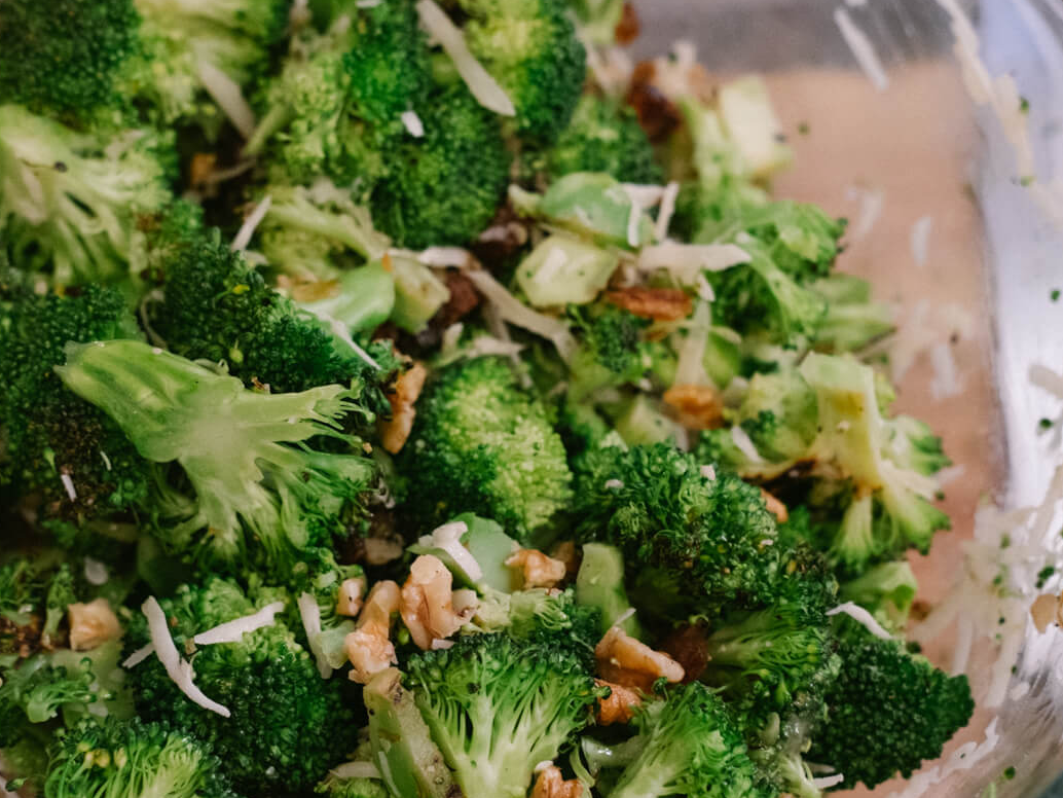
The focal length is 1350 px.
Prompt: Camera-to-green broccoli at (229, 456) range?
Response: 20.1cm

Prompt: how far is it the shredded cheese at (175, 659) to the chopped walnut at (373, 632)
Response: 3.0cm

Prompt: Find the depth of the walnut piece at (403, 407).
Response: 22.2cm

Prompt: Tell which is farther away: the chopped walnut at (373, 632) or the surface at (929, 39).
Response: The surface at (929, 39)

